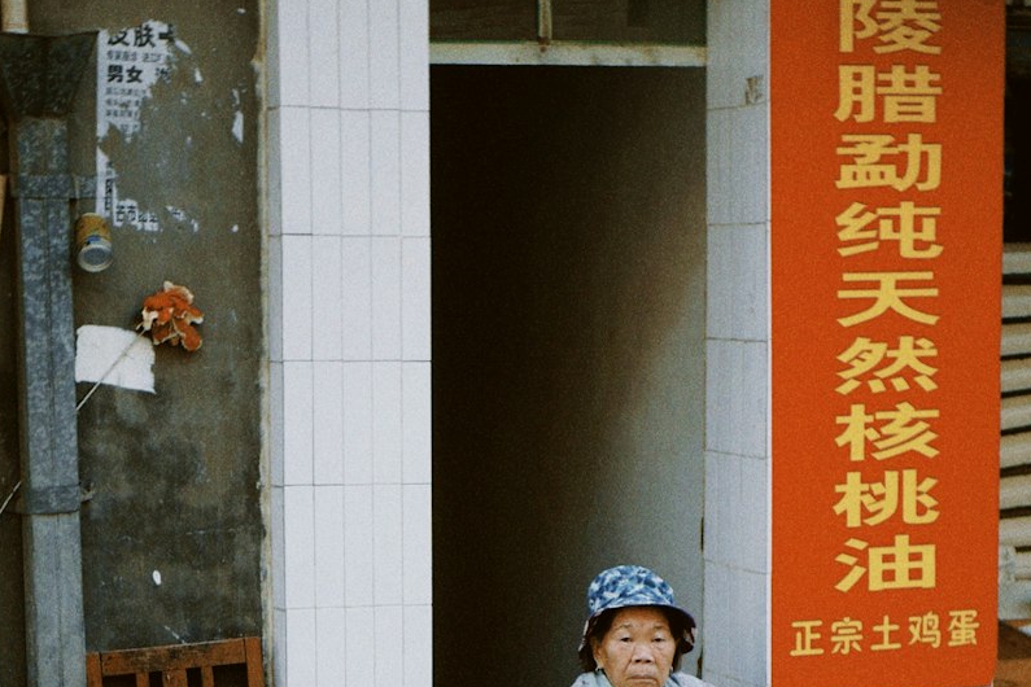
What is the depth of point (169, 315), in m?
6.059
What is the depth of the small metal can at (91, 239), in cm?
588.3
